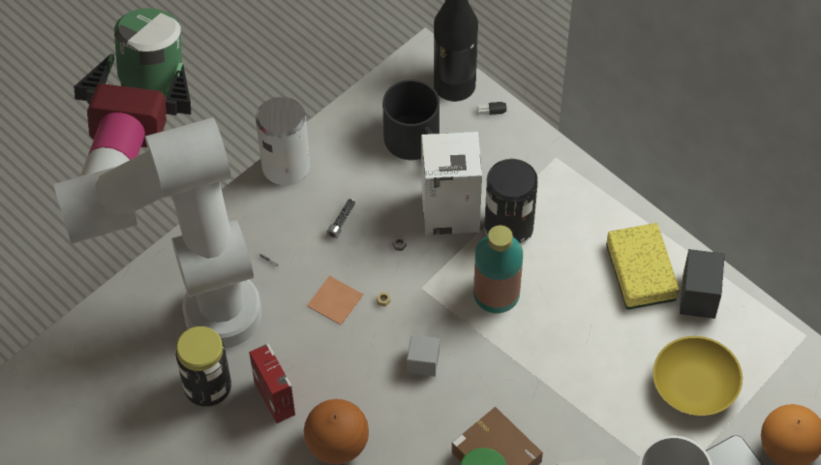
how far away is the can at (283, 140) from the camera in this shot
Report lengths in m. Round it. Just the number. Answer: 2.4
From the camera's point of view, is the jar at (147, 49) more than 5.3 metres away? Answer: No.
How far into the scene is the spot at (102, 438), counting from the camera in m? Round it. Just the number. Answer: 2.3
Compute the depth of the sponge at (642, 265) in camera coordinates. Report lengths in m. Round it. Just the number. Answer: 2.4
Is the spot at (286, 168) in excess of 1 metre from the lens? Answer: Yes.
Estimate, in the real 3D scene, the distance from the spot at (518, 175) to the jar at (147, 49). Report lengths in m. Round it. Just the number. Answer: 0.5
